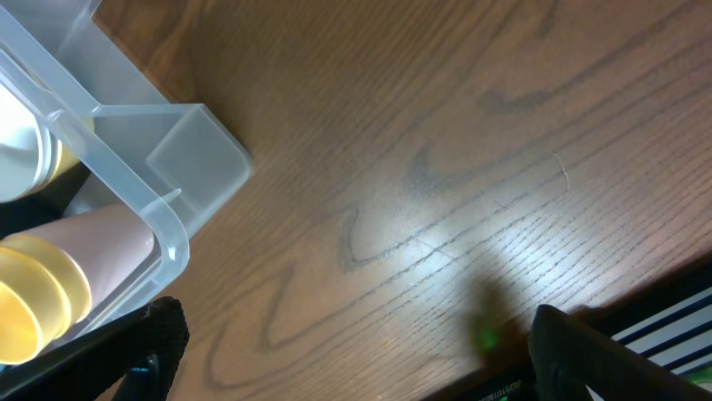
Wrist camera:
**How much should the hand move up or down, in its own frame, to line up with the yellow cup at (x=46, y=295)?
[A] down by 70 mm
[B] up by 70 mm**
A

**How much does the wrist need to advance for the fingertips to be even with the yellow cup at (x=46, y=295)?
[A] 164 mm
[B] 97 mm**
B

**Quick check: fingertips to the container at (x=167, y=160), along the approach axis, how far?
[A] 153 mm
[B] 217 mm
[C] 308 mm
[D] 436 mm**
B

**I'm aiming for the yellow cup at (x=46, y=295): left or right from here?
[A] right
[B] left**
B

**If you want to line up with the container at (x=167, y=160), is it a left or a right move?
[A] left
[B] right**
A

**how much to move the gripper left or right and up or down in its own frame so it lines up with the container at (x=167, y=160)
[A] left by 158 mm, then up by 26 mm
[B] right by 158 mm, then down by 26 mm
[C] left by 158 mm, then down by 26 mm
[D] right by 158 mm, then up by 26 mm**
C

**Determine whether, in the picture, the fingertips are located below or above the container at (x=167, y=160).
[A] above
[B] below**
B

